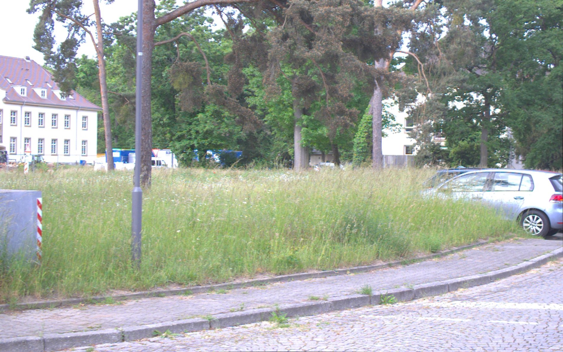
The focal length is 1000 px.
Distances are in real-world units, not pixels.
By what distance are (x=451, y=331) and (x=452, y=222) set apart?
825 cm

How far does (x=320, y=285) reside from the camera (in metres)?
12.4

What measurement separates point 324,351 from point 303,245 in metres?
5.17

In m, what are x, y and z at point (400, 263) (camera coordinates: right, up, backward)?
(1.72, -1.29, -14.32)

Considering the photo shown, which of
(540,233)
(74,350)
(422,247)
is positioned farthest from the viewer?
(540,233)

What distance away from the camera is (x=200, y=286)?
36.9ft

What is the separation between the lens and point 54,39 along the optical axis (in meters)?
73.9

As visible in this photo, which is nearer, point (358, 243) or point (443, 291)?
point (443, 291)

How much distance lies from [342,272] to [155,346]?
4630 mm

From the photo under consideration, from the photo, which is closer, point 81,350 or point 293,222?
point 81,350

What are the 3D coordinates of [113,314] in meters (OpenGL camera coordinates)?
(-1.64, -1.40, -9.92)

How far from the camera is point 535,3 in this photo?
262 ft

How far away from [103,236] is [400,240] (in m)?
5.06

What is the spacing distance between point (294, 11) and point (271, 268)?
13.1 m

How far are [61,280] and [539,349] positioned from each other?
4.88 meters

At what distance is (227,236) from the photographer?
506 inches

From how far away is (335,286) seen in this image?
40.4 feet

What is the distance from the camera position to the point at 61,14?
75017mm

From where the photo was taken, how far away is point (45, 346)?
8417mm

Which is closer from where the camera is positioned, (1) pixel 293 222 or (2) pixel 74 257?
(2) pixel 74 257

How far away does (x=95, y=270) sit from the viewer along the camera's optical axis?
35.6 ft

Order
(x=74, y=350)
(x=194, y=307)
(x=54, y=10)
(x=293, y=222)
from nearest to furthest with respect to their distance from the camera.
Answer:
(x=74, y=350), (x=194, y=307), (x=293, y=222), (x=54, y=10)

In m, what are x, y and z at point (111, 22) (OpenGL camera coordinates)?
(-13.12, 11.57, -78.22)
